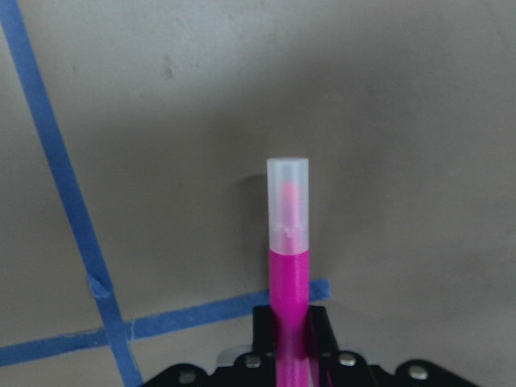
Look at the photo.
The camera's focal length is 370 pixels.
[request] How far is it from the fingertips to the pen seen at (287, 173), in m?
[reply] The pen seen at (287, 173) is 0.068 metres away.
